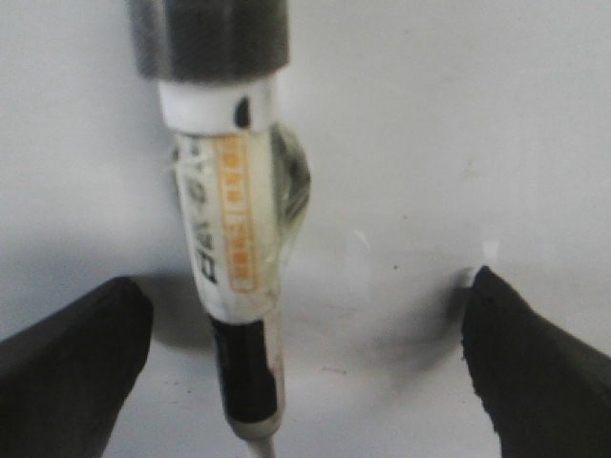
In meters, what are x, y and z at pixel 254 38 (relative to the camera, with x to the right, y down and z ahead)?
(-0.008, -0.025, 0.069)

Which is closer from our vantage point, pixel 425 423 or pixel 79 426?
pixel 79 426

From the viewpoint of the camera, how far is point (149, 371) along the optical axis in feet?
0.454

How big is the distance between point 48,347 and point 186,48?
49mm

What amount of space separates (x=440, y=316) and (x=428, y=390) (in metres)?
0.031

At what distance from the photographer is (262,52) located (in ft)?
0.231

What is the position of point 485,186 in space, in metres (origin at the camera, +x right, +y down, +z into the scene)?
(0.042, -0.005, 0.111)

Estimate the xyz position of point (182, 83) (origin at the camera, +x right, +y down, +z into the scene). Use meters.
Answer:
(-0.018, -0.018, 0.069)

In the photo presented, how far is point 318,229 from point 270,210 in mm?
33

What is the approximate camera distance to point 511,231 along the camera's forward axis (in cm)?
11.8

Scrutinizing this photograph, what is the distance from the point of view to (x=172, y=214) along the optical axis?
0.112 m

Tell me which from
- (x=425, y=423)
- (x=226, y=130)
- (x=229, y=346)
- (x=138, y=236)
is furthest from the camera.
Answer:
(x=425, y=423)

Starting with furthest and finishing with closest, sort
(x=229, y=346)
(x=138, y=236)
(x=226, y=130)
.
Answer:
(x=138, y=236)
(x=229, y=346)
(x=226, y=130)

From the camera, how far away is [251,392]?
0.327 ft

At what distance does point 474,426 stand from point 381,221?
8.9 cm

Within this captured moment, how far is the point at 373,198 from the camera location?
112mm

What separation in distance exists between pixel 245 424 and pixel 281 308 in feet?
0.106

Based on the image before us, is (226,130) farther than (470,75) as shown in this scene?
No

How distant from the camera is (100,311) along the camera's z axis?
87mm

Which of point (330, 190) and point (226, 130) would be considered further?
point (330, 190)

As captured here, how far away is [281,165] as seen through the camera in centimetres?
9.7

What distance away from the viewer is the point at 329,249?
119 mm
